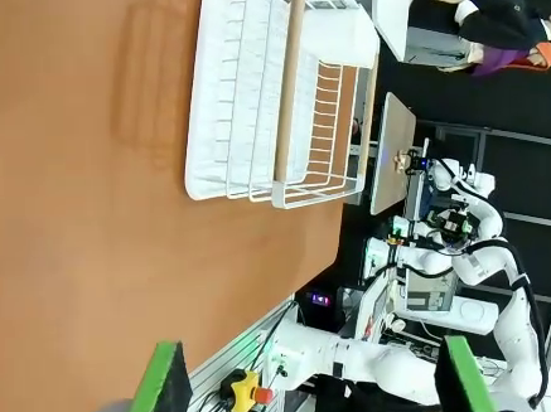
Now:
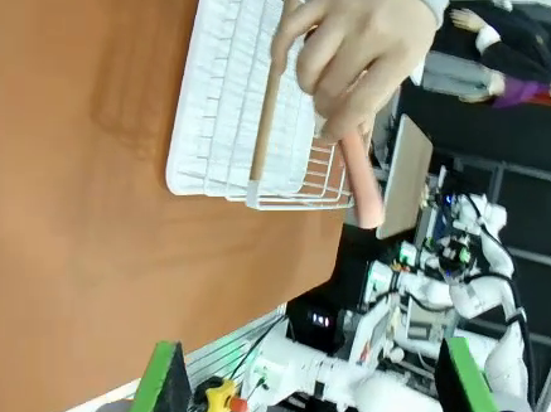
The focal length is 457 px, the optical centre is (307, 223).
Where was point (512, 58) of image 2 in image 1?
[491, 28]
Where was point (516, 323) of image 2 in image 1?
[521, 288]
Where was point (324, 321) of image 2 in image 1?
[324, 300]
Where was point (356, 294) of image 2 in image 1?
[355, 271]
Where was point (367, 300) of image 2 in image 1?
[367, 276]
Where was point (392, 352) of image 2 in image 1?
[393, 323]
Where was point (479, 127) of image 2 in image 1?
[459, 95]
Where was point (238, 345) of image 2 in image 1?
[255, 336]
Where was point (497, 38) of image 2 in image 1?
[475, 10]
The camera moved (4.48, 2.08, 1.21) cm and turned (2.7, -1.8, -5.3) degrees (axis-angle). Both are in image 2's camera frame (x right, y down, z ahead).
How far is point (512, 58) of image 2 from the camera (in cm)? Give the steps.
Same point in image 1: (491, 28)
Lens distortion: too large to triangulate
Estimated depth ≈ 189.7 cm
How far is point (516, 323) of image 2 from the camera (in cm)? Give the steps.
Same point in image 1: (521, 288)
Lens distortion: too large to triangulate
Estimated depth ≈ 110.0 cm
